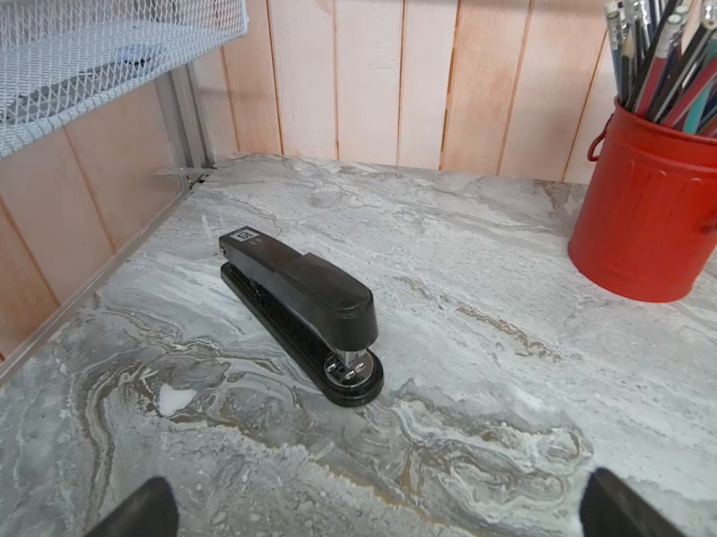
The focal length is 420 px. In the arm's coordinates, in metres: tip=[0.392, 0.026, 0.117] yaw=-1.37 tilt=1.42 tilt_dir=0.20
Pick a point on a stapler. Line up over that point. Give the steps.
Stapler: pixel (309, 302)
Where the gripper would land: below the picture
Error right in the picture ≈ -0.033 m
Error up in the picture ≈ 0.120 m
Picture right, in the arm's axes = (cos(yaw), sin(yaw)) = (cos(-1.37), sin(-1.37)) = (0.199, -0.980)
Picture up, in the arm's axes = (-sin(yaw), cos(yaw)) = (0.980, 0.199)
Move = error right × picture right + error up × picture up = -0.033 × (0.199, -0.980) + 0.120 × (0.980, 0.199) = (0.111, 0.056) m
New position = tip + move = (0.392, 0.026) + (0.111, 0.056) = (0.503, 0.082) m
Distance to move = √(0.111² + 0.056²) = 0.124 m
Already lined up (within 0.02 m)? 0.124 ≥ 0.02, so no
